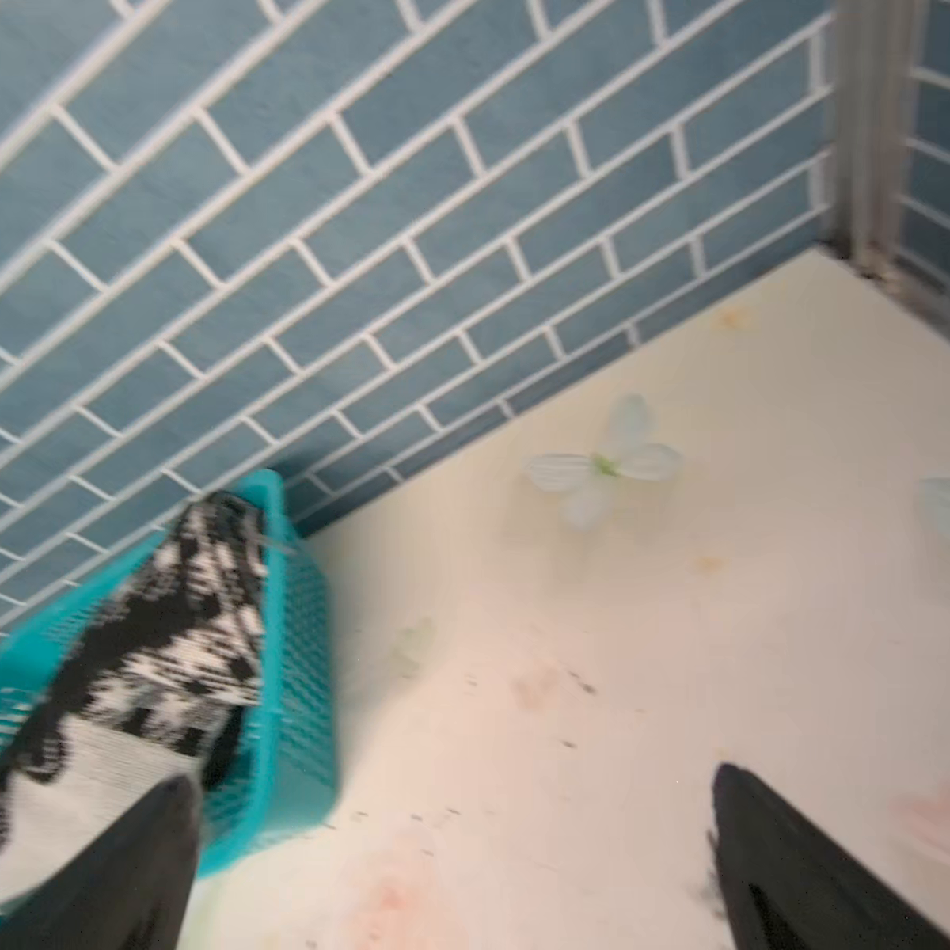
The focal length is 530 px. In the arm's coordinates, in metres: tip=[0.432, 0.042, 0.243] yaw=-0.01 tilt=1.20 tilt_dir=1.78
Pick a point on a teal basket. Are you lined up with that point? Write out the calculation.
Teal basket: pixel (275, 796)
Spot straight below the gripper: (671, 892)
Error right in the picture ≈ -0.197 m
Error up in the picture ≈ 0.042 m
Picture right, in the arm's axes = (cos(yaw), sin(yaw)) = (cos(-0.01), sin(-0.01)) = (1.000, -0.010)
Picture up, in the arm's axes = (-sin(yaw), cos(yaw)) = (0.010, 1.000)
Move = error right · picture right + error up · picture up = -0.197 · (1.000, -0.010) + 0.042 · (0.010, 1.000) = (-0.197, 0.044) m
New position = tip + move = (0.432, 0.042) + (-0.197, 0.044) = (0.235, 0.086) m
Distance to move = √((-0.197)² + 0.044²) = 0.202 m
Lined up (within 0.02 m)? 0.202 ≥ 0.02, so no
